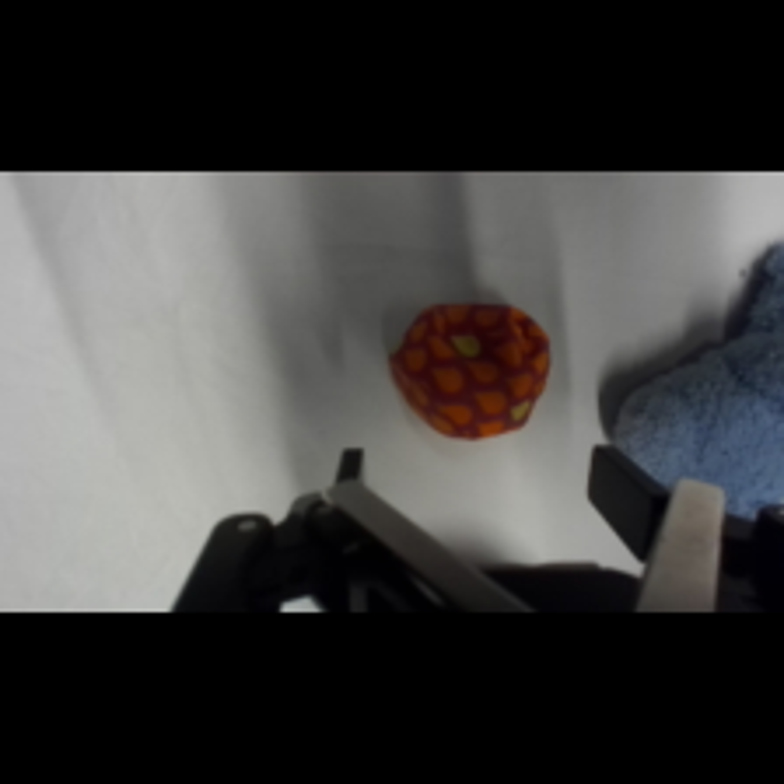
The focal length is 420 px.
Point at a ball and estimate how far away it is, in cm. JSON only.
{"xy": [470, 369], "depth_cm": 17.5}
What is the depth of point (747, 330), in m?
0.216
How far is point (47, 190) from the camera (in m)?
0.197
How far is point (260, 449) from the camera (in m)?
0.230
